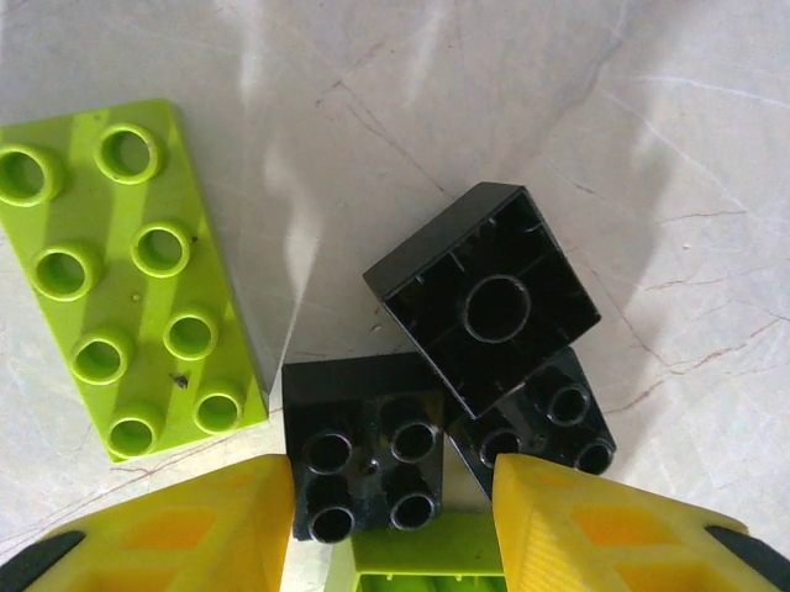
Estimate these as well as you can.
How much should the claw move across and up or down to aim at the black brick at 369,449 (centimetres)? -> left: 0.4 centimetres; up: 0.4 centimetres
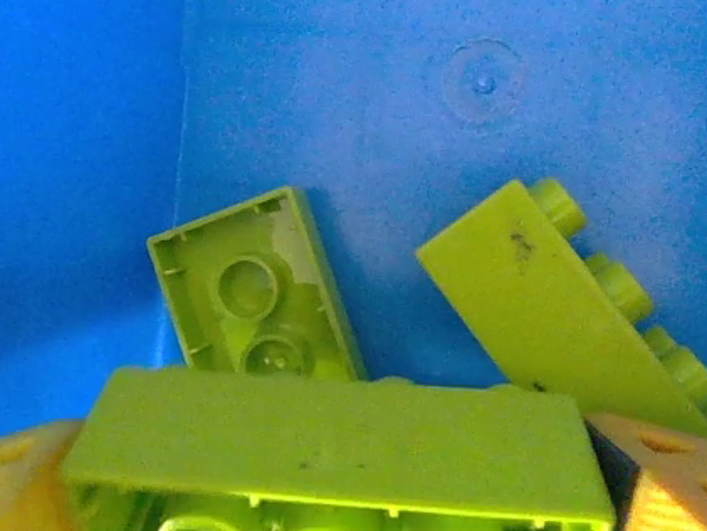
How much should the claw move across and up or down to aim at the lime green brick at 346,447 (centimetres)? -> right: 0.2 centimetres; up: 1.4 centimetres
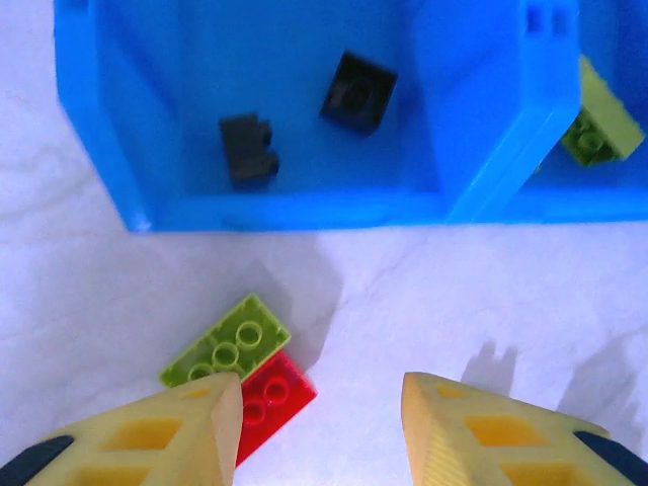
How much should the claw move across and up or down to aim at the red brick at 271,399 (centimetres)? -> left: 2.5 centimetres; down: 9.3 centimetres
